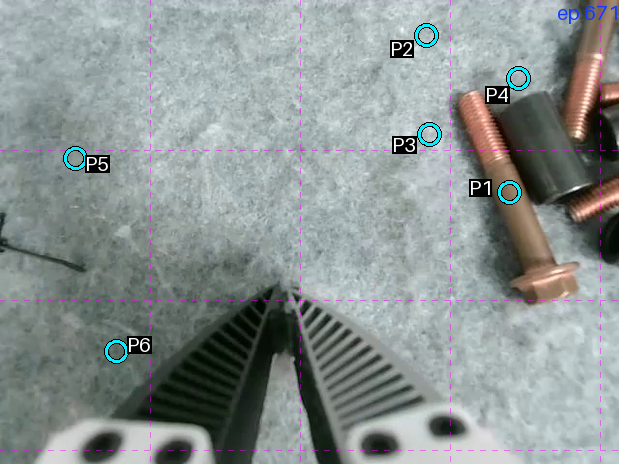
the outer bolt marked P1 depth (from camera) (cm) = 14.2
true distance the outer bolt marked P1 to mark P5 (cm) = 15.3
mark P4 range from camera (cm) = 15.7
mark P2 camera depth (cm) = 16.2
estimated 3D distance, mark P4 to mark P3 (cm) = 3.9
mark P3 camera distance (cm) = 15.5
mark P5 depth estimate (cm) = 16.2
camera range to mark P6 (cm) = 15.0
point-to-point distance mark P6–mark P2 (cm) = 15.8
